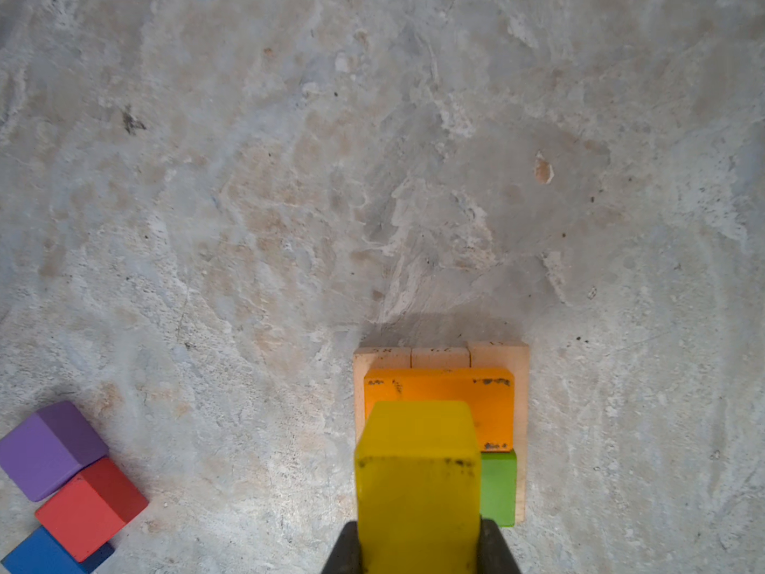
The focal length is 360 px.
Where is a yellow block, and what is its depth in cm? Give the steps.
Pixel: (417, 455)
Opposite edges: (357, 516), (479, 516)
Apparent size = 479 - 357 = 122 px
True size: about 2.7 cm
Depth = focal length * true size / apparent size = 360 * 2.7 / 122 = 8.0 cm
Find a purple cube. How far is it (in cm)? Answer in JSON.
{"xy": [54, 443], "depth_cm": 15.8}
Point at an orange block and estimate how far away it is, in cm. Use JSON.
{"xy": [485, 387], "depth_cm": 13.9}
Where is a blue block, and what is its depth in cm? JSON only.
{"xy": [43, 567], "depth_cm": 16.8}
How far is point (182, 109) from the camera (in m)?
0.153
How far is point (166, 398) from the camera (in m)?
0.170
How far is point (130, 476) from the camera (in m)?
0.176
